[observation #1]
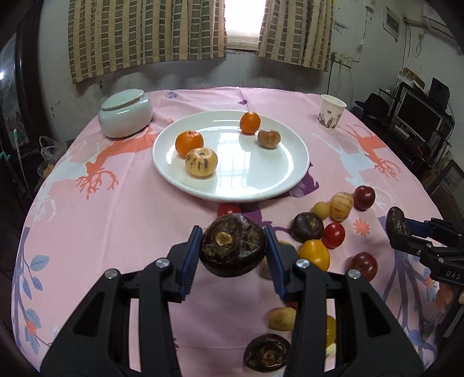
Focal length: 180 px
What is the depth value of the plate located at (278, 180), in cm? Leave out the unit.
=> 26.2
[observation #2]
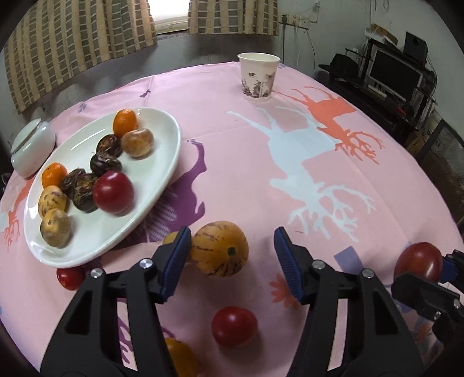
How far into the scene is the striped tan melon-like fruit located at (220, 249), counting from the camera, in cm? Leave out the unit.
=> 10.6
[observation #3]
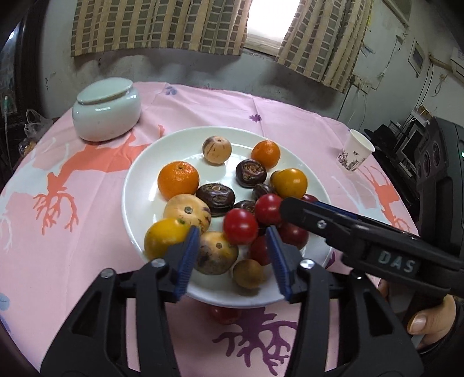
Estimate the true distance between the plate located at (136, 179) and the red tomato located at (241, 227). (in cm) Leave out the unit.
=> 12.4
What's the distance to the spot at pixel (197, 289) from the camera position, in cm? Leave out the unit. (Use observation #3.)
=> 11.7
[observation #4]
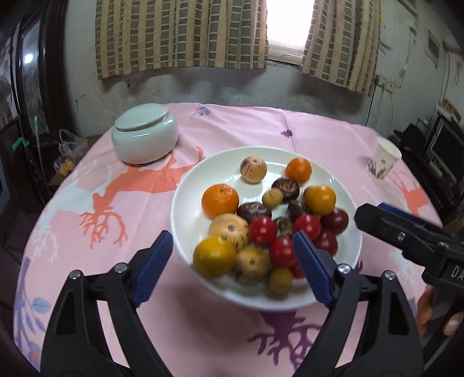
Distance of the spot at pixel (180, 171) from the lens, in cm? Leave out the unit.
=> 29.1
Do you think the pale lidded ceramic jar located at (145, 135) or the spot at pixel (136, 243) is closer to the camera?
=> spot at pixel (136, 243)
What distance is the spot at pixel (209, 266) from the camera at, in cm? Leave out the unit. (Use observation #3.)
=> 13.1
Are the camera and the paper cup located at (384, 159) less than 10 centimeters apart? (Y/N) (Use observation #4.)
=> N
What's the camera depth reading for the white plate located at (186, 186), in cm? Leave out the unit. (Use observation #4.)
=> 23.2
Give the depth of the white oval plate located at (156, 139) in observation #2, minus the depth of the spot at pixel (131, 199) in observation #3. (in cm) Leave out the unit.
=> 5.5
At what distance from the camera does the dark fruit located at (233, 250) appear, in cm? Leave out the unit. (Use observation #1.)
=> 9.8
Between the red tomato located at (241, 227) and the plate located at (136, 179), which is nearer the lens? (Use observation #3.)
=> red tomato
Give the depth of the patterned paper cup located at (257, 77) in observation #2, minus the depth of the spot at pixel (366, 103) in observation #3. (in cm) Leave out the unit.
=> -66.7
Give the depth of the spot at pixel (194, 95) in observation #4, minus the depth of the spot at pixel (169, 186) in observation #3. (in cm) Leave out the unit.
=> 69.3
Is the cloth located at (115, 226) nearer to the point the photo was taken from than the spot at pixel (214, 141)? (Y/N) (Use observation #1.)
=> Y
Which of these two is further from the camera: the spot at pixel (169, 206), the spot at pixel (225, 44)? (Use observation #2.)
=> spot at pixel (225, 44)
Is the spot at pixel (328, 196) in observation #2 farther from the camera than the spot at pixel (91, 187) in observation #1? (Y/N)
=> N
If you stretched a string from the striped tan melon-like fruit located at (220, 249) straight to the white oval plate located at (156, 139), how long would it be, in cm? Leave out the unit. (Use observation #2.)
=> 17.1
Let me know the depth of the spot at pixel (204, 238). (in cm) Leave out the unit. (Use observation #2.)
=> 11.0
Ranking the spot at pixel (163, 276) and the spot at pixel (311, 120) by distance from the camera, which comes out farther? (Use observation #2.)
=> spot at pixel (311, 120)
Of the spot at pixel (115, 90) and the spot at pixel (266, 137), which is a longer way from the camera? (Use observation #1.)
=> spot at pixel (115, 90)
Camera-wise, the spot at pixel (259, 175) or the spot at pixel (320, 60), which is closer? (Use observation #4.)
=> spot at pixel (259, 175)
